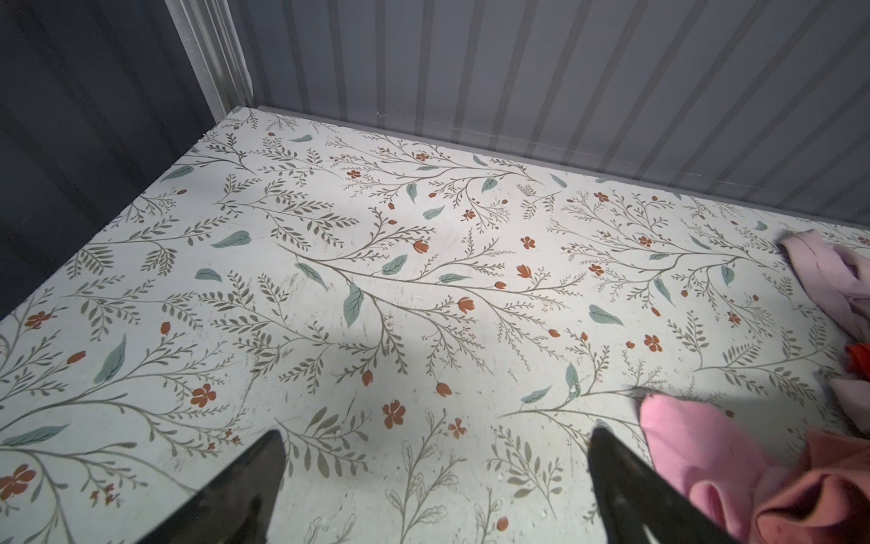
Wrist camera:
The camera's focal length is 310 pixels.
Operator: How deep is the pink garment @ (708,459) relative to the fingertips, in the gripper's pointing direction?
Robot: 0.076m in the pointing direction.
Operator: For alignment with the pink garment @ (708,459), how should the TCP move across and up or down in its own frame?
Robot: Shift 0.200m right and 0.125m down.
